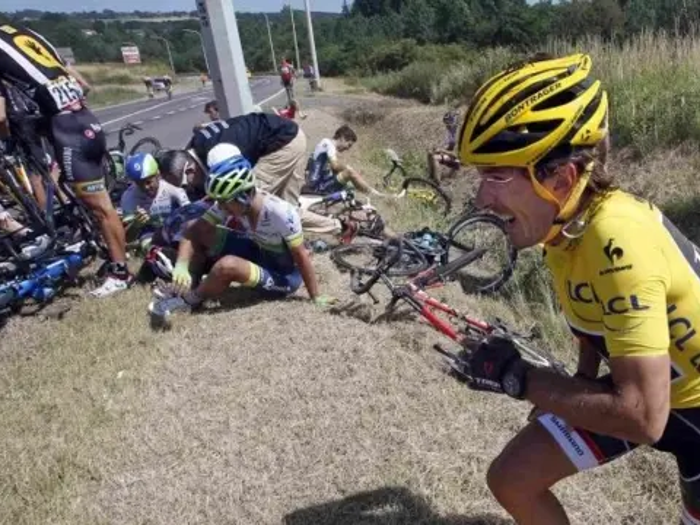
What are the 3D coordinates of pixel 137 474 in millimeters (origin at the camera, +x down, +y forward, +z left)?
(1023, 2757, 1022)

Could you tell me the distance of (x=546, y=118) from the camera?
4.88 ft

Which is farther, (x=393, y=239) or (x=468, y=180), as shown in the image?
(x=468, y=180)

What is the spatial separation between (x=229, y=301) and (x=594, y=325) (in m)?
3.50

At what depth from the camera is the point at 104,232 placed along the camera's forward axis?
4.93 metres

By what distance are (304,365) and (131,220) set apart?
11.4 feet

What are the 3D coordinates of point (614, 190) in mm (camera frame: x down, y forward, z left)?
(-185, 1563, -674)

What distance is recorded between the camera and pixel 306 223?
6.40 metres

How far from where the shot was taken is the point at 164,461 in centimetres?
285

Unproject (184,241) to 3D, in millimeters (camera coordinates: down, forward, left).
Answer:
(-172, 4692, 1350)

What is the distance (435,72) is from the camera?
25704 mm

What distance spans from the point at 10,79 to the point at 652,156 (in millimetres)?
7894

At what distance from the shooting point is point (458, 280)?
613 cm

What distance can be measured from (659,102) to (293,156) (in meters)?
5.92

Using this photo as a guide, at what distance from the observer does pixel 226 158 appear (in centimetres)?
442

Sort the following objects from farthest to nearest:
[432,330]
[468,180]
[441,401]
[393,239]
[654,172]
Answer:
[468,180] → [654,172] → [393,239] → [432,330] → [441,401]

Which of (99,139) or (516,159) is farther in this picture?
(99,139)

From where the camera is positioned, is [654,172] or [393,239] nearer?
[393,239]

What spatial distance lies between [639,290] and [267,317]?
3.16 m

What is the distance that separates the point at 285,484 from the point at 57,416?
1.39 metres

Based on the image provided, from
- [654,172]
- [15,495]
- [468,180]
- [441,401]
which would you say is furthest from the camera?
[468,180]

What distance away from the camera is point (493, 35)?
2156 inches

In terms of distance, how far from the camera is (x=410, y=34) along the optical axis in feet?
252
